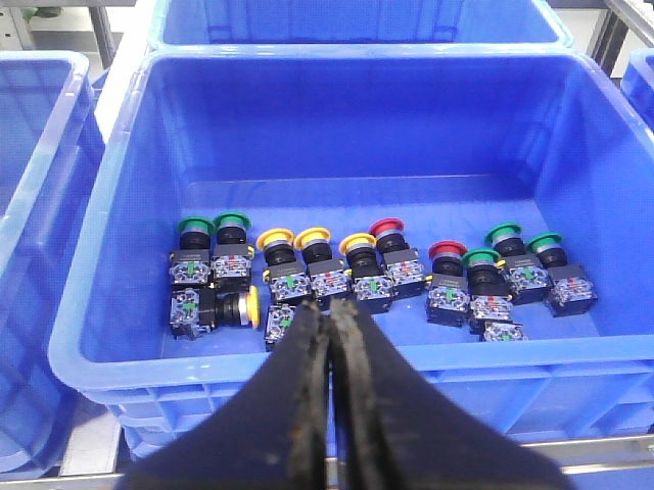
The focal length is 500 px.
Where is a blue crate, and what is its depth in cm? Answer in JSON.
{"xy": [51, 142], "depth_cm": 37.8}
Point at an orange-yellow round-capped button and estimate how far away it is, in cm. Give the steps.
Pixel: (278, 234)
Opposite edges: (257, 241), (293, 233)
Apparent size = √((293 - 257)² + (241 - 233)²) = 37 px
Physical size ≈ 3.6 cm
Depth = focal length × physical size / apparent size = 500 × 3.6 / 37 = 48.6 cm
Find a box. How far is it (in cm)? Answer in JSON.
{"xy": [182, 22], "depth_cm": 59.1}
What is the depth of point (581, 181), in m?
0.484
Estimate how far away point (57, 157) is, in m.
0.374
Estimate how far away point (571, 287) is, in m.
0.463
